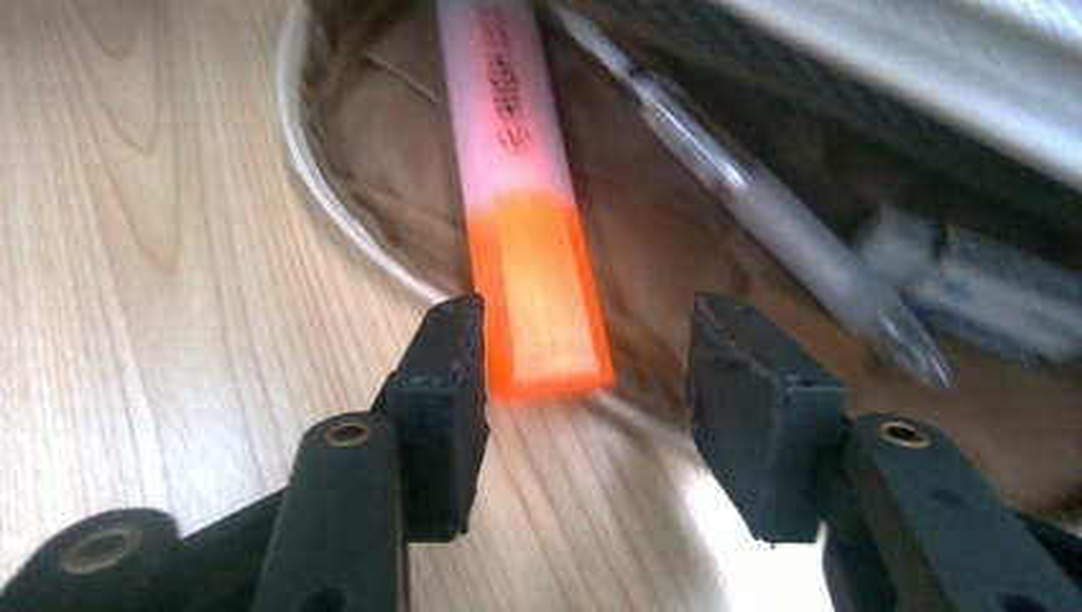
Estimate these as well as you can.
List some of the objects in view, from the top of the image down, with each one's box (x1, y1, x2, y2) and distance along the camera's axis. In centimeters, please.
1. brown fabric basket: [299, 0, 1082, 513], 14.0 cm
2. silver pen: [554, 5, 952, 390], 12.1 cm

